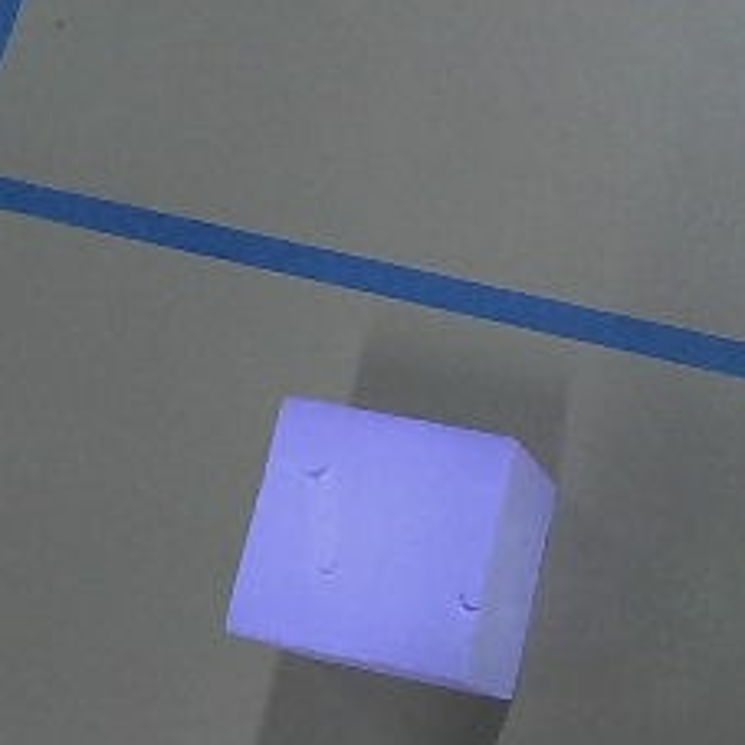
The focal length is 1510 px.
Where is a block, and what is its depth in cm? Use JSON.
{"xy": [398, 530], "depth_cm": 36.3}
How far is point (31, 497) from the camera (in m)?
0.445
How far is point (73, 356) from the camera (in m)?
0.451
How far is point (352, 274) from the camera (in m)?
0.443
